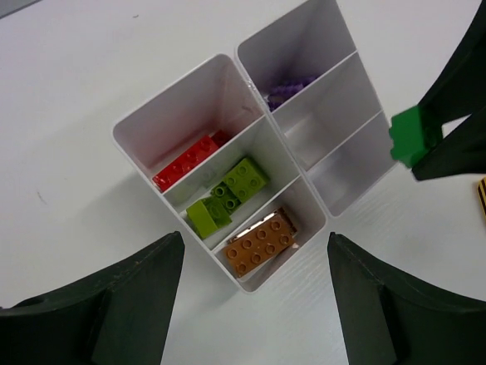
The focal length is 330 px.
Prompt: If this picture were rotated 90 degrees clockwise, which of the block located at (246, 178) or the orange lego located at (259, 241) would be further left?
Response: The orange lego

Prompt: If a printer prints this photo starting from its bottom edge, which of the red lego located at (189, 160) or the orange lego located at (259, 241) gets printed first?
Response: The orange lego

